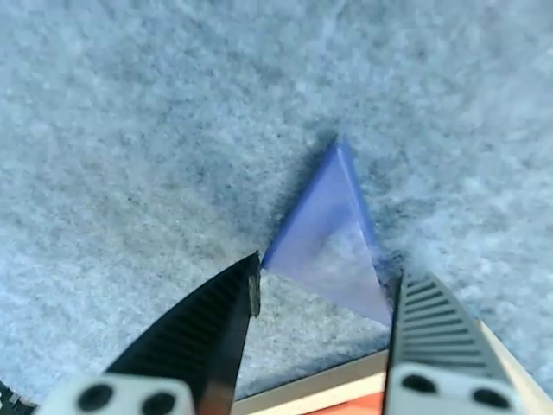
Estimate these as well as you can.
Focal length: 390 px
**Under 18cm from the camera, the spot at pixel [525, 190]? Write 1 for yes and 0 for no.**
1

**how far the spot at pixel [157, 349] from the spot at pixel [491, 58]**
9.3cm

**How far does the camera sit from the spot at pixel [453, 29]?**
7.6cm

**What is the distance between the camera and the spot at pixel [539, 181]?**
8.7cm

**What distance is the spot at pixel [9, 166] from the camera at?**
11.7cm

